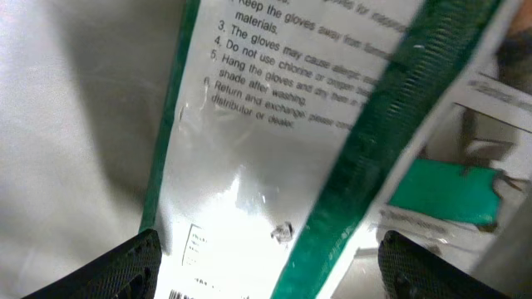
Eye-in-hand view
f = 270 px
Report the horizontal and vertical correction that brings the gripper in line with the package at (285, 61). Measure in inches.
right 0.2 inches; up 2.4 inches
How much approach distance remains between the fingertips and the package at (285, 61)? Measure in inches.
0.4 inches
